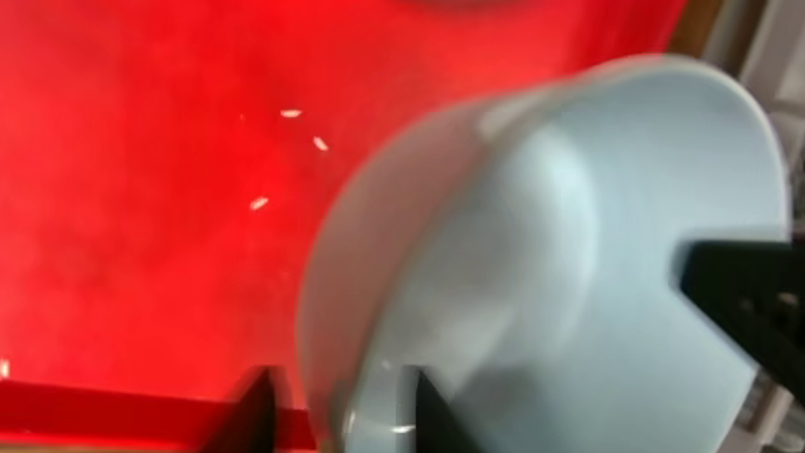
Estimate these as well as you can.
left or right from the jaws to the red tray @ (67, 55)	left
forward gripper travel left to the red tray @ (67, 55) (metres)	0.10
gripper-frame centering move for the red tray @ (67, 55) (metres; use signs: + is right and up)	[-0.09, 0.04]
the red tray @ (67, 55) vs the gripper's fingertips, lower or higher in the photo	higher
